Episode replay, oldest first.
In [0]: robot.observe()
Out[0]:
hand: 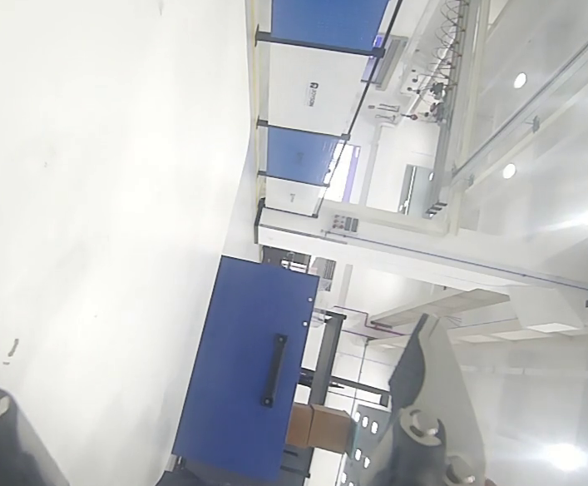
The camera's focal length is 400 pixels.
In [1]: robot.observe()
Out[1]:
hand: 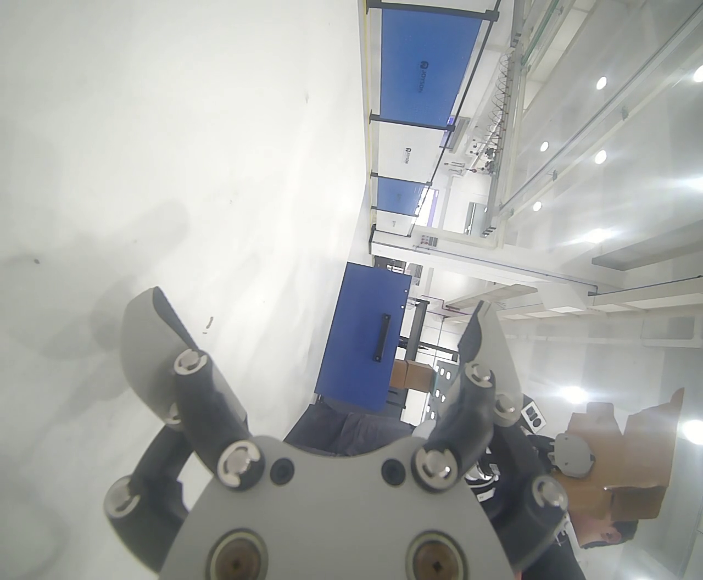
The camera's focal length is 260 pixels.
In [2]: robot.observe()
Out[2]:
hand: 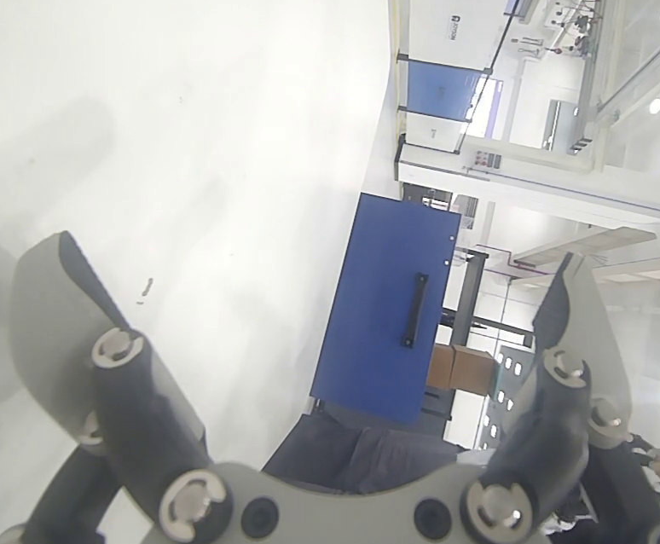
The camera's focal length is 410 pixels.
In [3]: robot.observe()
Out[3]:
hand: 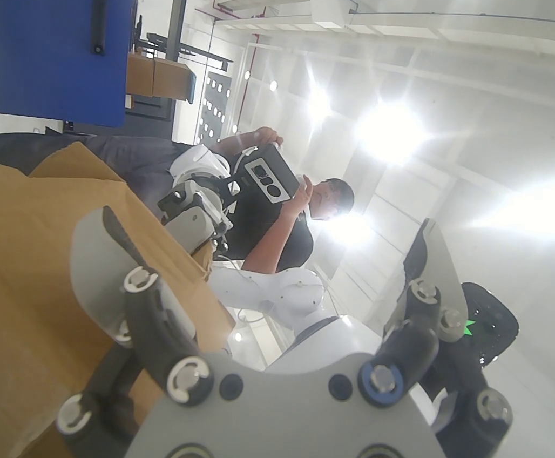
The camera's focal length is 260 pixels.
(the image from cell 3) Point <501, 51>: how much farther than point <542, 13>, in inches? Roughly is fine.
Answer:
roughly 32 inches
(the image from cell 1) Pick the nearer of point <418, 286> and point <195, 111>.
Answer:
point <195, 111>
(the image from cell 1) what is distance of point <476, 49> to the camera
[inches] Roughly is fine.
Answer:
roughly 96 inches
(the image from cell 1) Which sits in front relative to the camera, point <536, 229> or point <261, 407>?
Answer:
point <261, 407>
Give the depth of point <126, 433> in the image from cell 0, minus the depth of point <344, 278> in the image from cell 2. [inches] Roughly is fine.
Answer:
-18 inches
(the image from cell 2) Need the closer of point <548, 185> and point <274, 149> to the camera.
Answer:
point <274, 149>
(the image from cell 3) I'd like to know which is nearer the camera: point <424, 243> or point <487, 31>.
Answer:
point <424, 243>
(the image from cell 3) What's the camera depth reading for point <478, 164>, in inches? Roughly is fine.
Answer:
roughly 168 inches
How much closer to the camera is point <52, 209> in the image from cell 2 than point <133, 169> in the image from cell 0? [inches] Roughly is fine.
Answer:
5 inches
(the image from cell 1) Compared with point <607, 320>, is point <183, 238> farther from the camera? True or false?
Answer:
false
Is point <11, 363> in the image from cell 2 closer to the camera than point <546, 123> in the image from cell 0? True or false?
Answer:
true
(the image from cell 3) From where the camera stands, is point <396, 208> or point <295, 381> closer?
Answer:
point <295, 381>
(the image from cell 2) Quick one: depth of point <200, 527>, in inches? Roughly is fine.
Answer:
roughly 2 inches
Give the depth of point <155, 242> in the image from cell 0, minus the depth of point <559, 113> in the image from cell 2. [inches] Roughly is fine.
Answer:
-223 inches
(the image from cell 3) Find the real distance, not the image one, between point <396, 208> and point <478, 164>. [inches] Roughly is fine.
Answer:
roughly 66 inches
